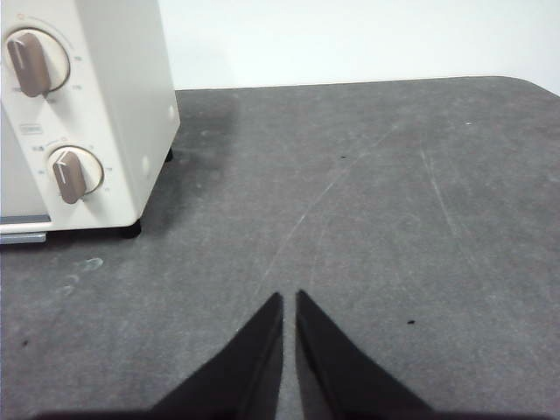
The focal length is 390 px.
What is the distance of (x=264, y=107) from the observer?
1.984 ft

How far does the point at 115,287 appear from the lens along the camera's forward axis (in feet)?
0.953

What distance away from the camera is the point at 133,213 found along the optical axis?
0.303m

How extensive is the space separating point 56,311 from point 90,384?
7.2 cm

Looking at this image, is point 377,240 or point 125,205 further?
point 377,240

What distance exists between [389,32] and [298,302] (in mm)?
647

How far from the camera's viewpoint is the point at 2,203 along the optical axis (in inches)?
11.51

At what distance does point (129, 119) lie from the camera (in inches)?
11.63

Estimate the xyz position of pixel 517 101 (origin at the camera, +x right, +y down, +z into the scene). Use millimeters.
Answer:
(351, -164, 604)

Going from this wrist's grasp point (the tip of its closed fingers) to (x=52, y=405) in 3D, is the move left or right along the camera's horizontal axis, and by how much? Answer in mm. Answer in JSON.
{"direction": "left", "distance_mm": 129}

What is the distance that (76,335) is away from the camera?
0.255 m

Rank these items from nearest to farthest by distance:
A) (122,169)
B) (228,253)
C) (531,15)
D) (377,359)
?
(377,359) → (122,169) → (228,253) → (531,15)

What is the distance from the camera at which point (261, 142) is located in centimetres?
50.0

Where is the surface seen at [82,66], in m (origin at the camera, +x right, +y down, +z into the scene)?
(-0.124, -0.086, 0.240)

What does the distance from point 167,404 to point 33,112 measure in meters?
0.252

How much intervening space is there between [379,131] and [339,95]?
15.2cm

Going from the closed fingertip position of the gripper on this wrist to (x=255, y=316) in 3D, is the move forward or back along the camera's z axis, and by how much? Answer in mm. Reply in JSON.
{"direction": "back", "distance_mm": 21}

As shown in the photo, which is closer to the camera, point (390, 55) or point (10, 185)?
point (10, 185)

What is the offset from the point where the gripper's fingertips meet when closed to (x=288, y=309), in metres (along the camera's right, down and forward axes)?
(0.000, 0.039, 0.146)

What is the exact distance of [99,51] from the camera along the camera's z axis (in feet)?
0.819

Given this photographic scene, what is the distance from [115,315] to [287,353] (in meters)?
0.120

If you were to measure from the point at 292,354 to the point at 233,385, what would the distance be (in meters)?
0.177

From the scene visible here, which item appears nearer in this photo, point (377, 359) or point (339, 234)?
point (377, 359)

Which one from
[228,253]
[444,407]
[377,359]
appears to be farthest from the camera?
[228,253]

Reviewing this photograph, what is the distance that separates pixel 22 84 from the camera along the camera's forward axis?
0.744ft

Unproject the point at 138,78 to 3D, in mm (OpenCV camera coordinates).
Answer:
(-120, -106, 321)

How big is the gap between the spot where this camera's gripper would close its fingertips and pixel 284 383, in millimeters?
123
